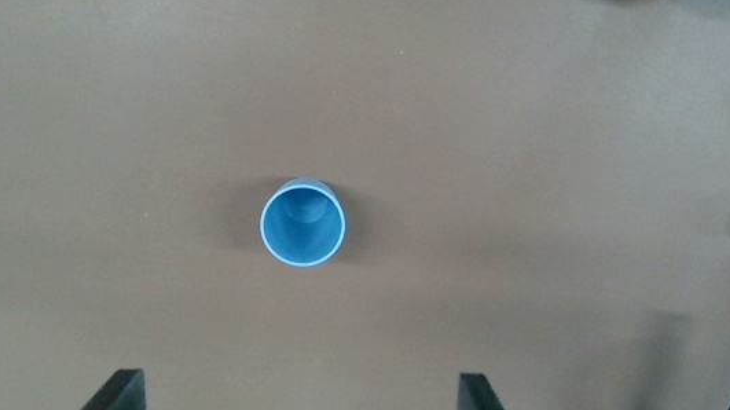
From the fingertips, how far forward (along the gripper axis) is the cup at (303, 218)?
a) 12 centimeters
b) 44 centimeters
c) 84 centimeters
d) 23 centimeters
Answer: b)
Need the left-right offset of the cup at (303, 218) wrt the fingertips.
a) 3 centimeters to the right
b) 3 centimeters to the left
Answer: b)
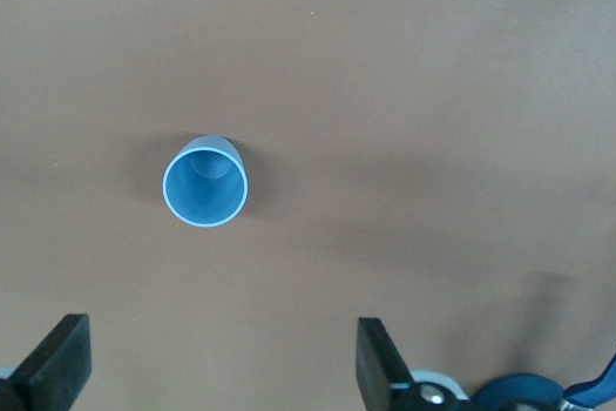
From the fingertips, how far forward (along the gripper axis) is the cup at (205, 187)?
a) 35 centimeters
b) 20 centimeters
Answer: a)
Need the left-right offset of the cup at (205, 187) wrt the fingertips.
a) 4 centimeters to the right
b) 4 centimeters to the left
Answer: b)
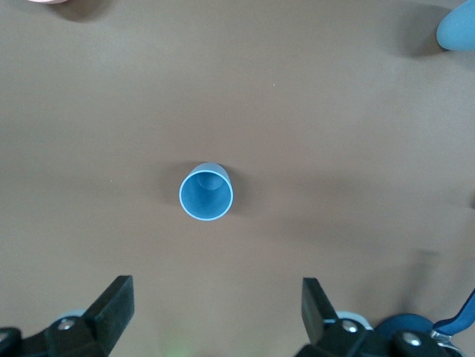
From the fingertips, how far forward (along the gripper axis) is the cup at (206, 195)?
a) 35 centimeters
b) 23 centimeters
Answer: a)
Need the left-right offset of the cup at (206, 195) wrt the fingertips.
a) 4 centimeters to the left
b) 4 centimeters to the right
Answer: a)
